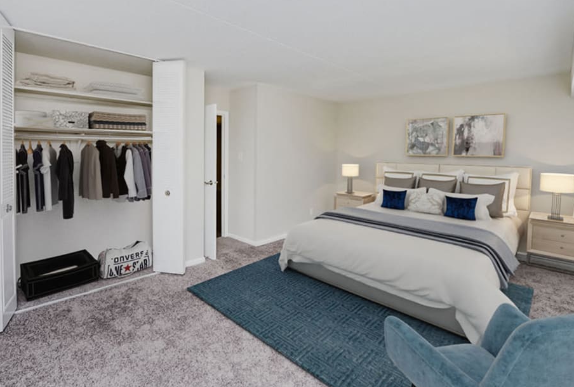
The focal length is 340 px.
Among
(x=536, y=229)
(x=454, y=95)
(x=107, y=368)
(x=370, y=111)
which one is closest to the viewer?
(x=107, y=368)

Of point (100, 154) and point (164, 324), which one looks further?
point (100, 154)

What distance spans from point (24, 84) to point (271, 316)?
3116 millimetres

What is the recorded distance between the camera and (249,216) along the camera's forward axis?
5.23 metres

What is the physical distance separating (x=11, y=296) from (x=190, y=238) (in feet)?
5.86

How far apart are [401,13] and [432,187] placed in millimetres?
2798

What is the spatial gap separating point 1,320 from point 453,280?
11.4 feet

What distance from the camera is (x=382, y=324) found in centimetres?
278

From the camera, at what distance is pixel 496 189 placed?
4127 millimetres

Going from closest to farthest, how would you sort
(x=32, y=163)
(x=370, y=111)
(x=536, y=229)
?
(x=32, y=163) → (x=536, y=229) → (x=370, y=111)

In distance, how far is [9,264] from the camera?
284 cm

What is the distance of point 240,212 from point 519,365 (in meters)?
4.52

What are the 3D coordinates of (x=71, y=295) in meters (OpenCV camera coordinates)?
(-2.11, 1.00, 3.34)

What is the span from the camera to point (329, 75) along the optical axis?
430cm

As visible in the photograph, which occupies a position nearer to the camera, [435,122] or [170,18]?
[170,18]

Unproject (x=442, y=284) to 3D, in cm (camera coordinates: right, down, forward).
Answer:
(120, 71, 258)

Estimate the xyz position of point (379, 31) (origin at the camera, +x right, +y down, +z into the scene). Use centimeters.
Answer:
(76, -133, 278)

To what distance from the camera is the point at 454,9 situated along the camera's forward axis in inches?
92.3

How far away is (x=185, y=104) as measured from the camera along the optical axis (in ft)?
12.6

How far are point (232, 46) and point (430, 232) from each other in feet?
8.63

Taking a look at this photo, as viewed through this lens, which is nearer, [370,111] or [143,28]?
[143,28]

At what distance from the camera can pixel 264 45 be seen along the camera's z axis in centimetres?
318

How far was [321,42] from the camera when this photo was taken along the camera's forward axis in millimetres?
3100
